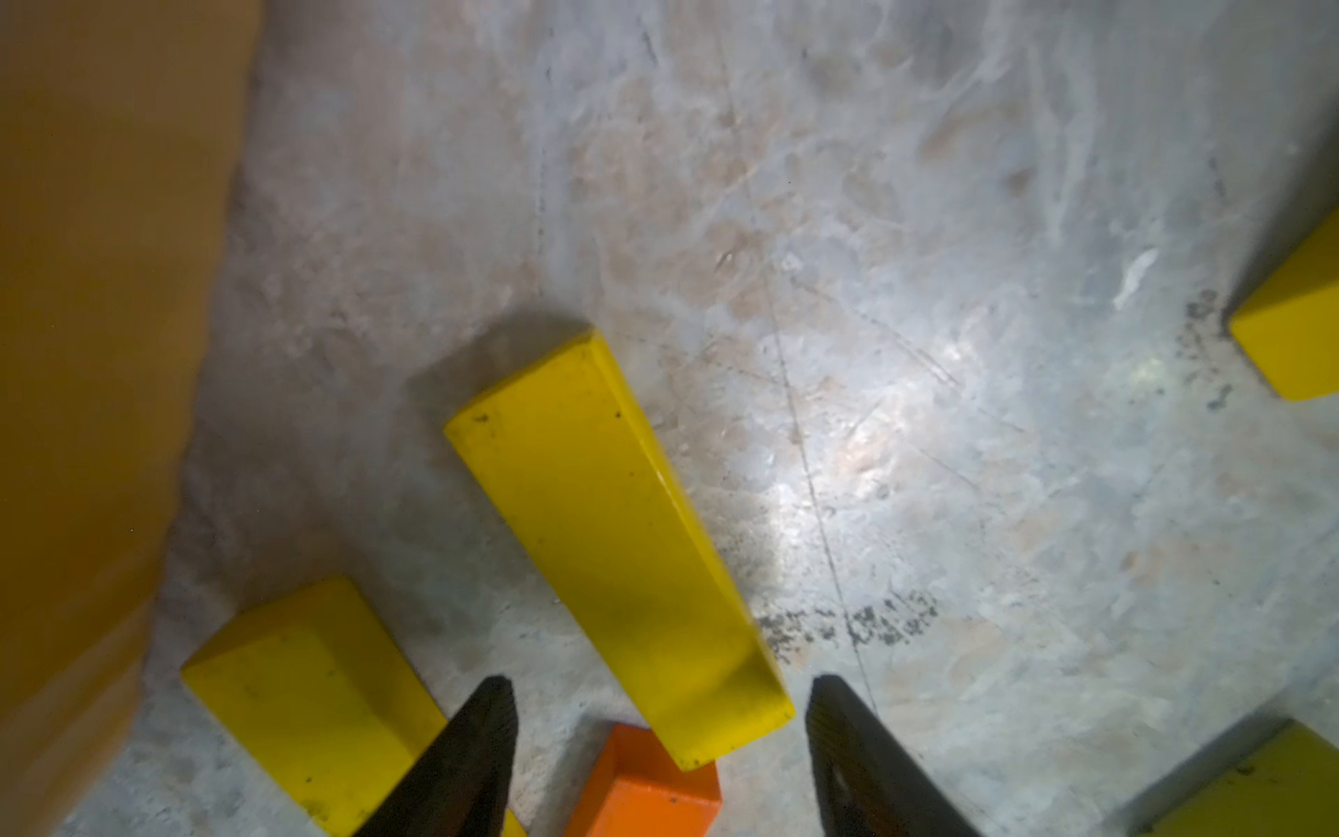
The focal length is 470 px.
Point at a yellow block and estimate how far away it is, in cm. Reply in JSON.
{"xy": [555, 443], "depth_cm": 8.1}
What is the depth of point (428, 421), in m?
0.093
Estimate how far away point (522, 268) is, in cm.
8.6
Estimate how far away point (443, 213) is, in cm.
8.2
